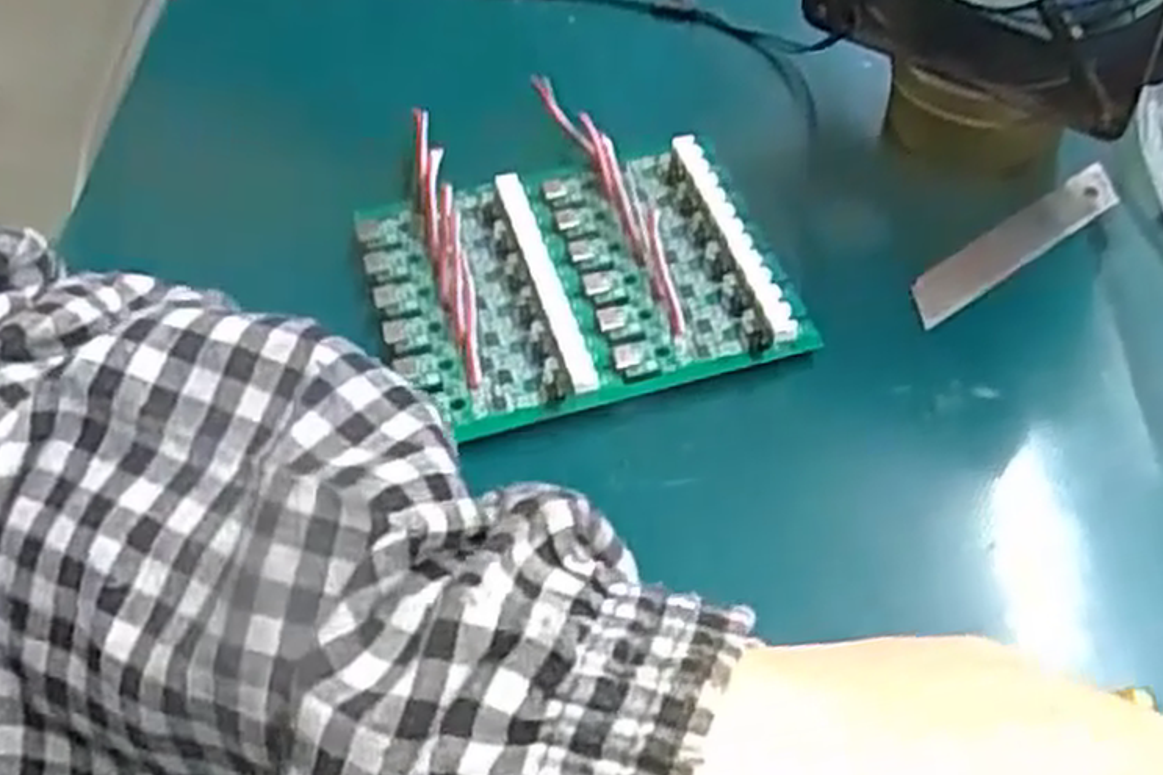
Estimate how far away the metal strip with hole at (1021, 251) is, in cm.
40.0
